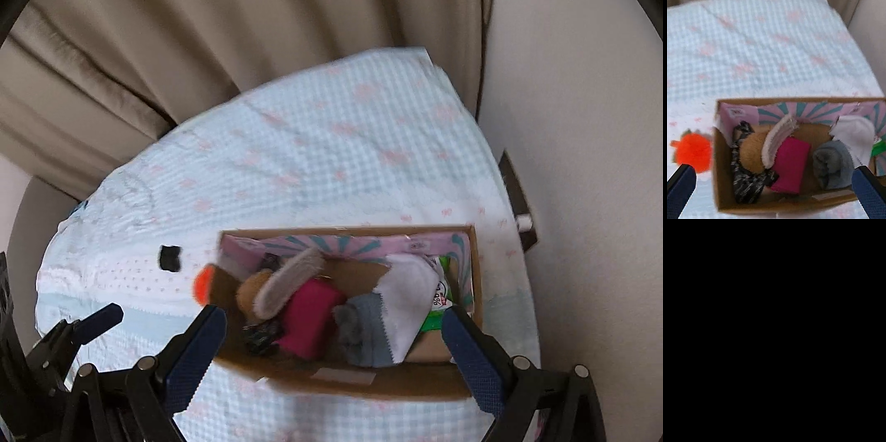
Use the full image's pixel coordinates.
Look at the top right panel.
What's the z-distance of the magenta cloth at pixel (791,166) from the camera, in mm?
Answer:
Maybe 314 mm.
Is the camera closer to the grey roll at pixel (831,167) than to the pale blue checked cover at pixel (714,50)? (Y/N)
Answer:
Y
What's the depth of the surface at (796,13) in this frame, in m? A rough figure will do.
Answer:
Somewhere near 0.51 m.
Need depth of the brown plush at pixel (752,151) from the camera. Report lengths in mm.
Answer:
It's roughly 309 mm from the lens.
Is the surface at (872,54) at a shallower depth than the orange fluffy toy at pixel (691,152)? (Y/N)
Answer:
N
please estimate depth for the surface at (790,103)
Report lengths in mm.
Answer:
The camera is 313 mm from the surface at (790,103).
